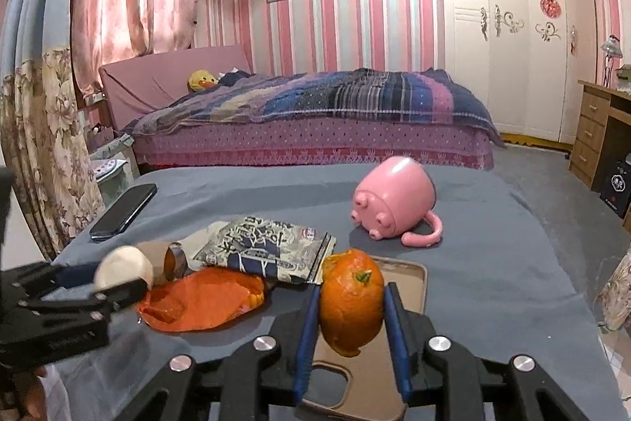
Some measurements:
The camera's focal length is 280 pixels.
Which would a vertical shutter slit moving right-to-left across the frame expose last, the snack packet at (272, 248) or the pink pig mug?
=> the snack packet
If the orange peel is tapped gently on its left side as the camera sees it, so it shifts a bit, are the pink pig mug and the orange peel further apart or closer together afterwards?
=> closer together
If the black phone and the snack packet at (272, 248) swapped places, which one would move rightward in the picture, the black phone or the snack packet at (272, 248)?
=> the black phone
